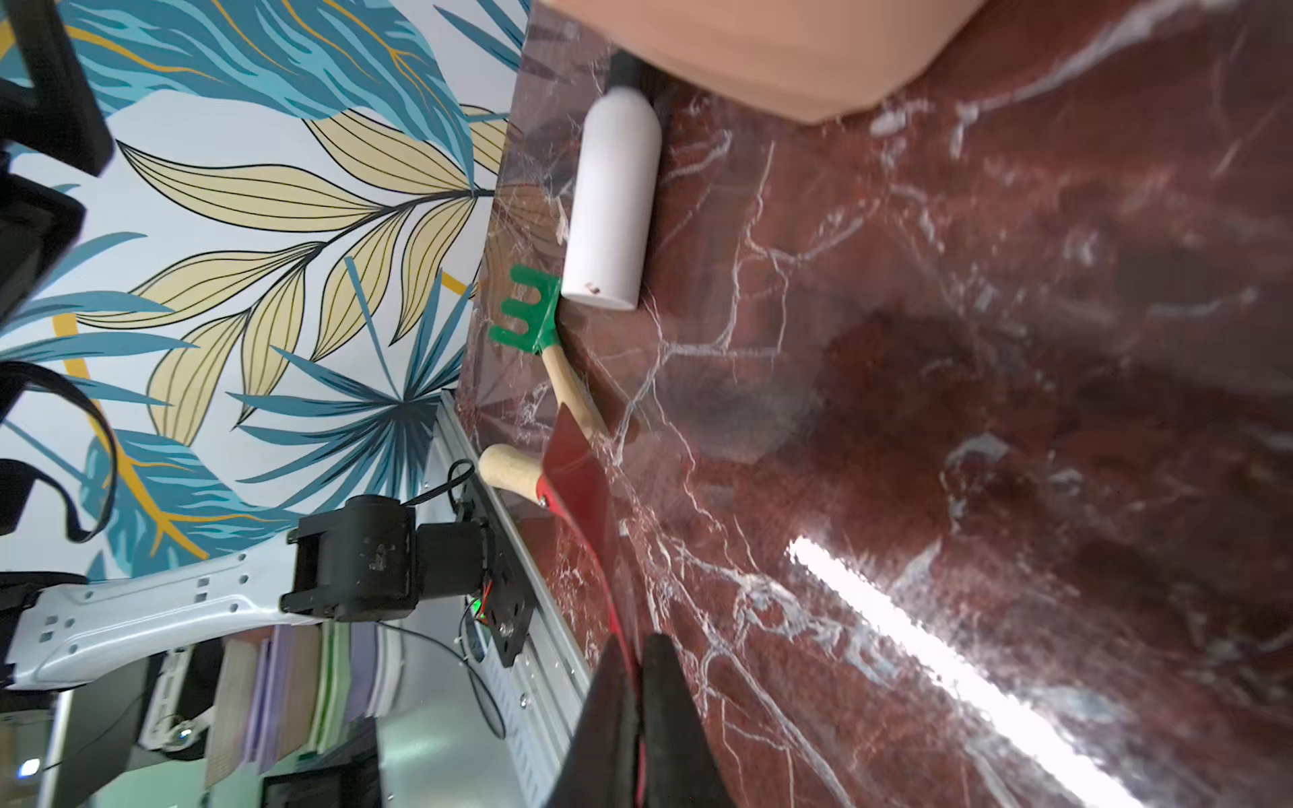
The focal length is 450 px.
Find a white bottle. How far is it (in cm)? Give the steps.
Position in the image: (621, 124)
Endpoints: (574, 190), (652, 201)
Size in the image = √((652 - 574)² + (201 - 190)²) = 79 px
True size ≈ 4.6 cm
Depth = focal length · true size / size in the image = 450 · 4.6 / 79 = 26.2 cm
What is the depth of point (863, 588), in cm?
16.3
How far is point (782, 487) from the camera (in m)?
0.19
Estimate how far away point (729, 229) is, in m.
0.23
